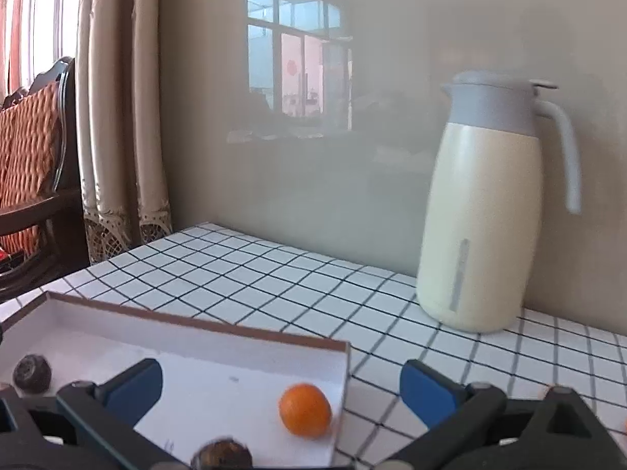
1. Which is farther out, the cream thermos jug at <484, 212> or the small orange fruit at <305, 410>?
The cream thermos jug
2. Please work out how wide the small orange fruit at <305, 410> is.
Approximately 3.5 cm
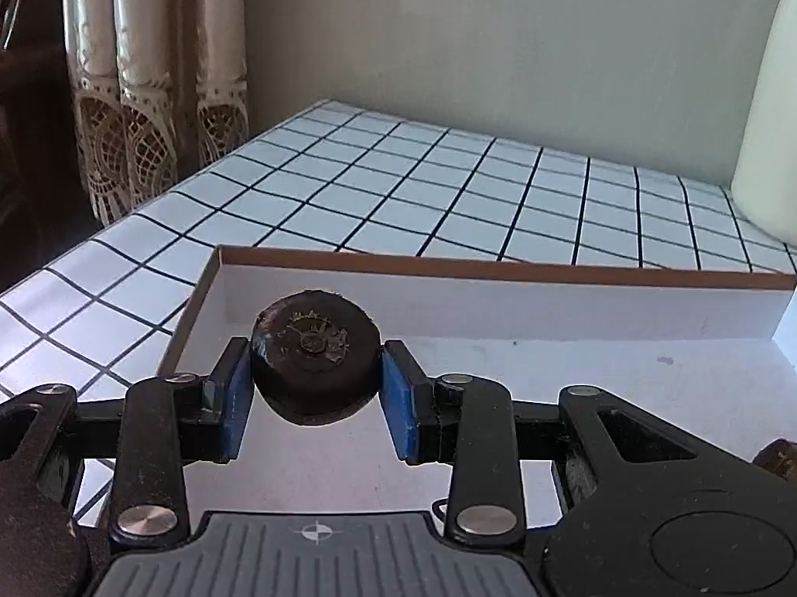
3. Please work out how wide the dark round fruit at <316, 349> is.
Approximately 3.0 cm
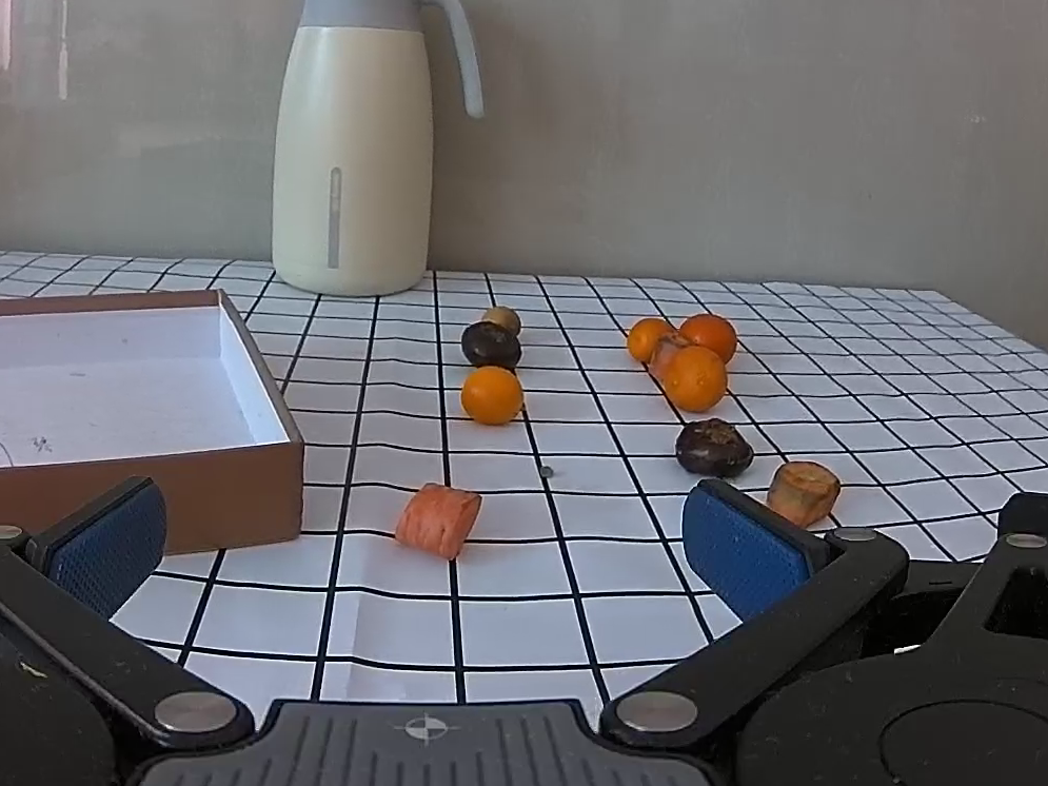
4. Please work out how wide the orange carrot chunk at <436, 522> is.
Approximately 2.8 cm
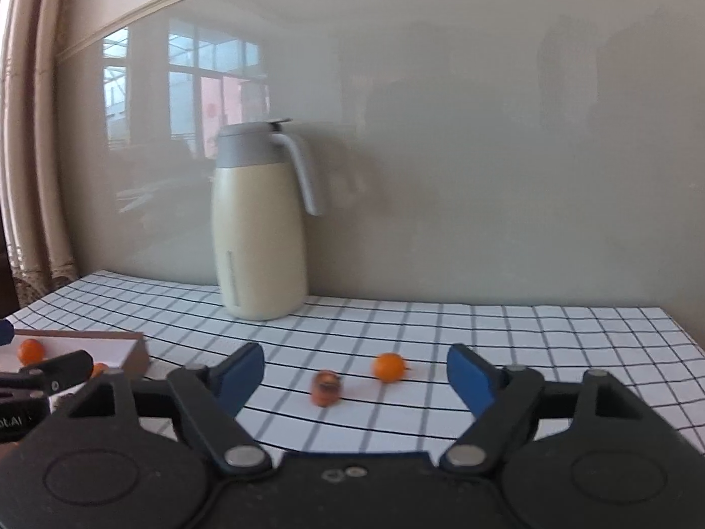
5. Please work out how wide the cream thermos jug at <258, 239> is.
Approximately 12.8 cm
